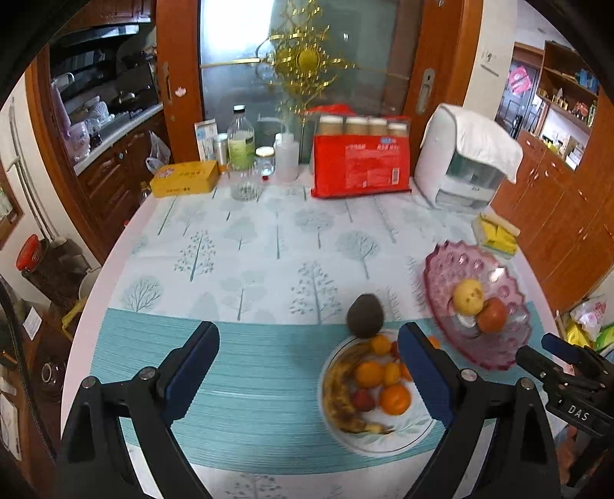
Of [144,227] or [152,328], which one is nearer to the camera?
[152,328]

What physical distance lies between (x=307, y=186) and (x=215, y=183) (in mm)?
253

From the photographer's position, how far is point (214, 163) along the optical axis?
57.8 cm

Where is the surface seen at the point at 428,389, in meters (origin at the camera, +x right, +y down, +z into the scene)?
(0.049, 0.052, 0.075)

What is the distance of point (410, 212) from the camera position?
1.876 ft

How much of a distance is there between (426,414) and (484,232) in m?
0.482

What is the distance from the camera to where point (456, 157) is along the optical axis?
463mm

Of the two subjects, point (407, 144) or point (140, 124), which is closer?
point (407, 144)

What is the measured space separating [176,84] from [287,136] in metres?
0.385

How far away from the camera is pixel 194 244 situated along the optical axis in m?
0.448

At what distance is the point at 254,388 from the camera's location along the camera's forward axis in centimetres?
28.9

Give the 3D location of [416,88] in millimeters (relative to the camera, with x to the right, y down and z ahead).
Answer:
(326, -502, 496)

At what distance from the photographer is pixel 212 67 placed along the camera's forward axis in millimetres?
455

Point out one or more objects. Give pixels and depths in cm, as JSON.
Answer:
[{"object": "heavily browned banana", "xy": [340, 399], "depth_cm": 26.3}, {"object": "counter", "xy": [250, 246], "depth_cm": 45.6}]

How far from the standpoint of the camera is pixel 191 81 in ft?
1.516

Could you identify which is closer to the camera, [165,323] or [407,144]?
[165,323]

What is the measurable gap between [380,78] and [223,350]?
0.767 metres

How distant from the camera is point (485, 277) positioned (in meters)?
0.402
